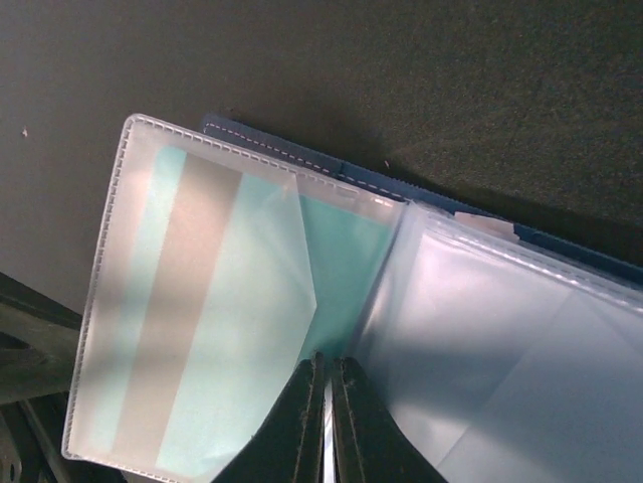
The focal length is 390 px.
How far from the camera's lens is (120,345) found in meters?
0.098

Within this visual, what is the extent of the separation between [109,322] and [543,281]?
96mm

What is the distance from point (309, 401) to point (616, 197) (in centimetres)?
6.5

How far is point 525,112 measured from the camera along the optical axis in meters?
0.076

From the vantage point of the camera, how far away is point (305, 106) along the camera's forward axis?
0.355 ft

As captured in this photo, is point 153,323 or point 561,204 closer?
point 561,204

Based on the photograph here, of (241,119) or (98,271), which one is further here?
(241,119)

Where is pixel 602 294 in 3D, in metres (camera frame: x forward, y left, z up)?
(0.062, -0.045, -0.008)

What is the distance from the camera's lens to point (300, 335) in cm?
9.1

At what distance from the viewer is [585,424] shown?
0.065 metres

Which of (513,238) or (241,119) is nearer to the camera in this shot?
(513,238)

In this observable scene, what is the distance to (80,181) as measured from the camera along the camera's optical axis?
194mm

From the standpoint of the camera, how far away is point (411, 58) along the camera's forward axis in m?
0.090

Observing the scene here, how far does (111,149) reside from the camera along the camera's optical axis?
17.5 centimetres

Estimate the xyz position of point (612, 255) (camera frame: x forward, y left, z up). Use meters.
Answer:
(0.068, -0.052, -0.002)

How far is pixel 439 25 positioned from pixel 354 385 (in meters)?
0.079
